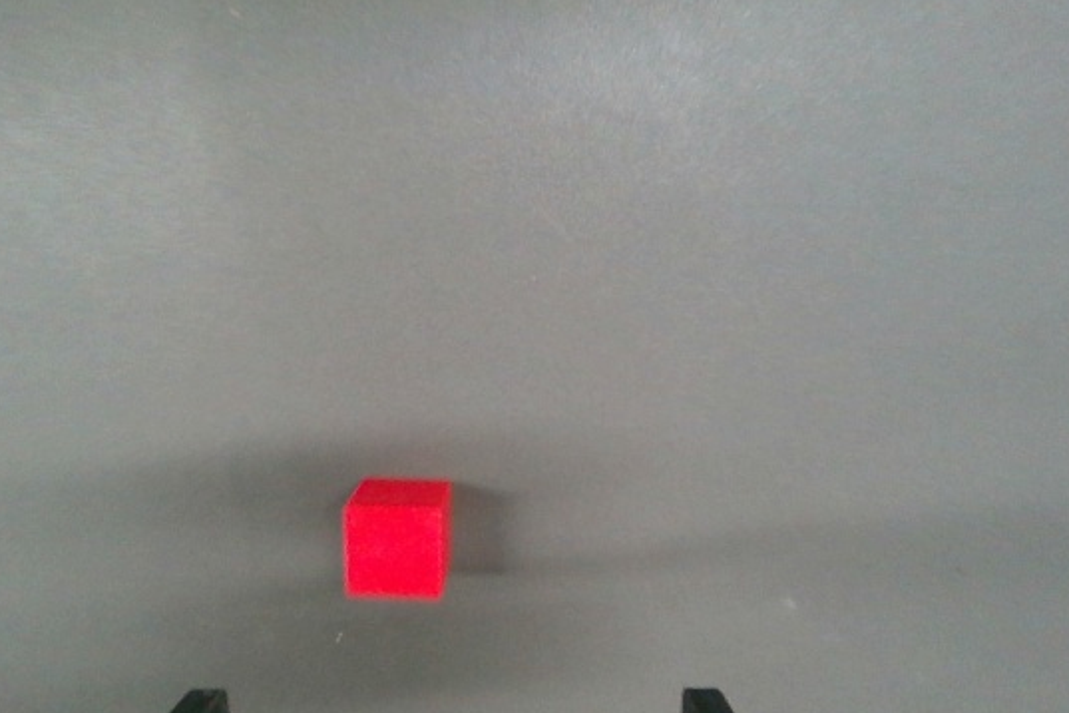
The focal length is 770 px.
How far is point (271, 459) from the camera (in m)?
0.305
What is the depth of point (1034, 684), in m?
0.319
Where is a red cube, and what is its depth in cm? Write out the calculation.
Position in the image: (395, 516)
Endpoints: (394, 597), (399, 481)
Apparent size = √((399 − 394)² + (597 − 481)²) = 116 px
True size ≈ 4.3 cm
Distance from the camera = focal length × true size / apparent size = 770 × 4.3 / 116 = 28.5 cm
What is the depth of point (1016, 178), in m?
0.273
